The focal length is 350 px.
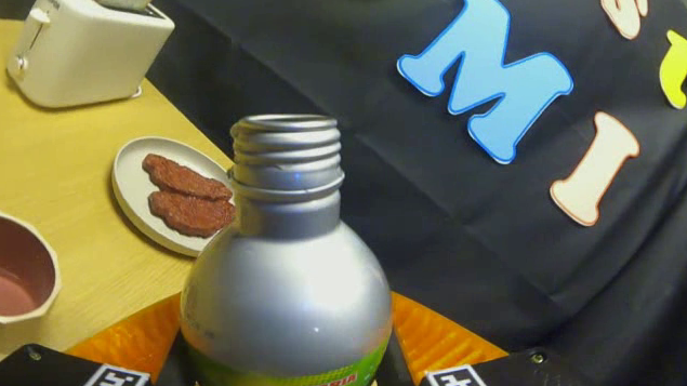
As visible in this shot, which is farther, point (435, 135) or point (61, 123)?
point (435, 135)

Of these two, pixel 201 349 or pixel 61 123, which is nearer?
pixel 201 349

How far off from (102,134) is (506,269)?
2.772ft

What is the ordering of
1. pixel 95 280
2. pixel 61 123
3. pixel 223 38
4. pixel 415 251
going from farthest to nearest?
pixel 415 251 → pixel 223 38 → pixel 61 123 → pixel 95 280

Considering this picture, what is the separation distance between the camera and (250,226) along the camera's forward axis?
0.091m

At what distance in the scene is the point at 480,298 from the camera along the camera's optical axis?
0.777m

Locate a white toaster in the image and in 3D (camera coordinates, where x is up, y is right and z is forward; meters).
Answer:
[83,52], at (0.192, -0.315, 0.316)

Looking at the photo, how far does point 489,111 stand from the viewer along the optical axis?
0.655m

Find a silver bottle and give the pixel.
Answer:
(285,290)

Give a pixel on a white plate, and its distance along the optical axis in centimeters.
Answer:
[137,193], 34.7 centimeters

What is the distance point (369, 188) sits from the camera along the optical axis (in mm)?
707

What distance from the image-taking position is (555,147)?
67.5cm

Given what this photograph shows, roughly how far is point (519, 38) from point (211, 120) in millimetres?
678

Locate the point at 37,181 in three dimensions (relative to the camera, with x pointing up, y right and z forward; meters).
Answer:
(0.003, -0.302, 0.257)

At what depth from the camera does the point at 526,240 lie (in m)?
0.732

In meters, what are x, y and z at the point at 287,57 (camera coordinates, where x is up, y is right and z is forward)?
(0.298, -0.104, 0.631)

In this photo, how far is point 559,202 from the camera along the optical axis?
2.323 ft

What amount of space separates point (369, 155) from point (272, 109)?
0.216 m

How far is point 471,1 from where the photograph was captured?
58.5 centimetres

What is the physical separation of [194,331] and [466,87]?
68.3 cm
